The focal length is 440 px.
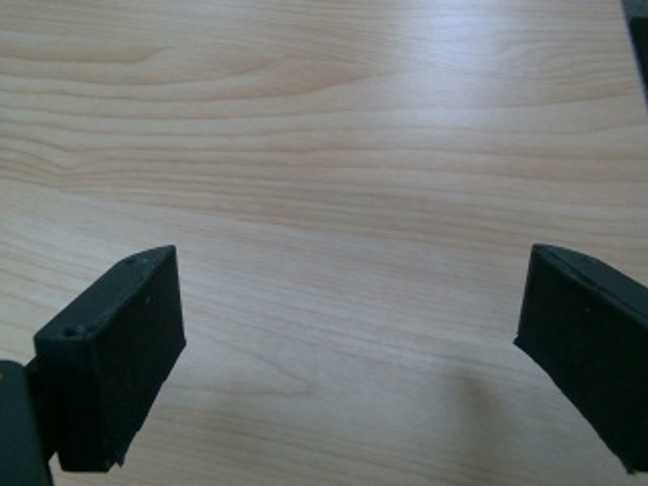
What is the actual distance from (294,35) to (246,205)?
9.6 cm

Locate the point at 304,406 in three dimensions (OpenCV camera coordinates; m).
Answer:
(-0.005, 0.043, 0.115)

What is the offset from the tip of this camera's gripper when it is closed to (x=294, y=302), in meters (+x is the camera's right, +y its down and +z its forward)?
(-0.015, 0.011, 0.018)

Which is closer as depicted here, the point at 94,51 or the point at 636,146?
the point at 636,146

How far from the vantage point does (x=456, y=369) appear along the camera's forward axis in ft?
0.39

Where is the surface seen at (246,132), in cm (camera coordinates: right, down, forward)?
(-3.0, -4.2, 16.8)

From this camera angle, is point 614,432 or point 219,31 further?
point 219,31

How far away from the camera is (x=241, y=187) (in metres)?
0.15

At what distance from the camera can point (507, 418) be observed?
0.11 meters

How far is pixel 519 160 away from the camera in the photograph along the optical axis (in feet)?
0.52

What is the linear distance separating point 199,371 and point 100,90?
5.25 inches

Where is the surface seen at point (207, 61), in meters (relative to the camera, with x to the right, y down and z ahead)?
(-0.051, -0.079, 0.191)

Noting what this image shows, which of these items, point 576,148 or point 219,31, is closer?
point 576,148

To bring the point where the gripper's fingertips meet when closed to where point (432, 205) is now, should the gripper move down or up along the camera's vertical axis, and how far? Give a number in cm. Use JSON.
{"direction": "up", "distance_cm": 1.9}

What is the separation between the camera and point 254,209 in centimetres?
14.9

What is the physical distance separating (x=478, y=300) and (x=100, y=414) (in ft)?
0.34

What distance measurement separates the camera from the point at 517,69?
7.18 inches

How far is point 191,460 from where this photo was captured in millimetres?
109

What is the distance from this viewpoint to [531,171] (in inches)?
6.08

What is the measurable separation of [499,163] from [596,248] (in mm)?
42

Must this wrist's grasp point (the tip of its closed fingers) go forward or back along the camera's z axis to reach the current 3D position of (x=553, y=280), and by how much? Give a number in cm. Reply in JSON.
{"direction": "back", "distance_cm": 2.9}

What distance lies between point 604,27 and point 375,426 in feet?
0.65

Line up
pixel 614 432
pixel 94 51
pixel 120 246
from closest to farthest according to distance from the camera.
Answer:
pixel 614 432 → pixel 120 246 → pixel 94 51

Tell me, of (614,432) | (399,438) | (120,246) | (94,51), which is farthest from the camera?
(94,51)

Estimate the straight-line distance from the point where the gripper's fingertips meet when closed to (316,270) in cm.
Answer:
2.5

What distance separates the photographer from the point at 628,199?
147 mm

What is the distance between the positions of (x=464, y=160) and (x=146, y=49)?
0.487 feet
